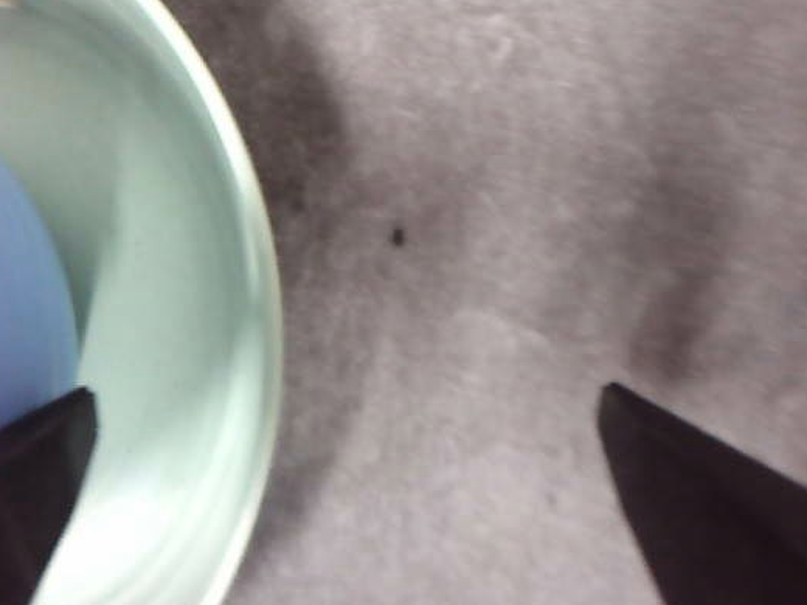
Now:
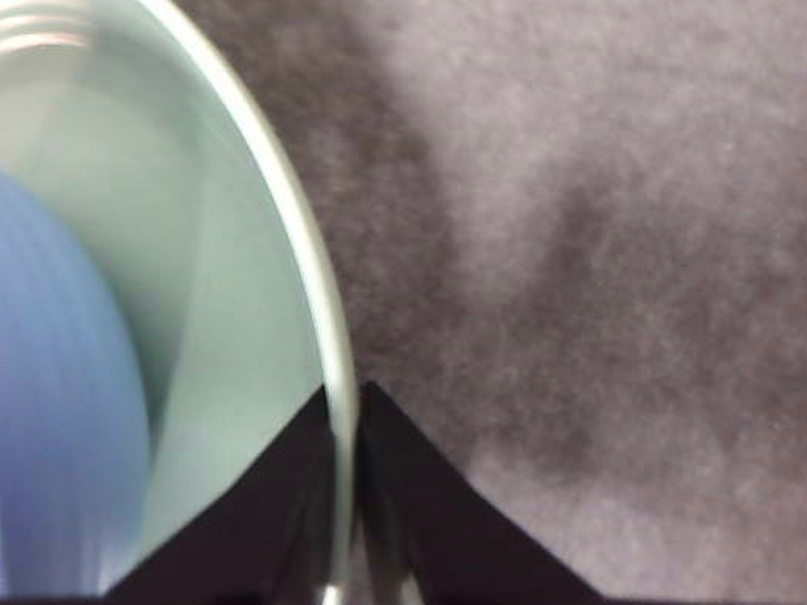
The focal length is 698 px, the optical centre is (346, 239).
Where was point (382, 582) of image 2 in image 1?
on the gripper
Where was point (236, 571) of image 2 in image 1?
on the gripper
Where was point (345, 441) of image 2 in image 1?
moved
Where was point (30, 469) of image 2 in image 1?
out of view
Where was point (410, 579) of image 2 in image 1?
on the gripper
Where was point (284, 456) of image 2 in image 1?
on the gripper
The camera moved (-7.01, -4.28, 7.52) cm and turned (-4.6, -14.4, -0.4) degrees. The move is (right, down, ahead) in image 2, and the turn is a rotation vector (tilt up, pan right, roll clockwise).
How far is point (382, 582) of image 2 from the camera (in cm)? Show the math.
Same point in image 1: it moves with the camera, so can't triangulate
Depth by eye ≈ 9.8 cm
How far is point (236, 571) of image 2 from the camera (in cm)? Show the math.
Same point in image 1: it moves with the camera, so can't triangulate
Depth by eye ≈ 7.0 cm
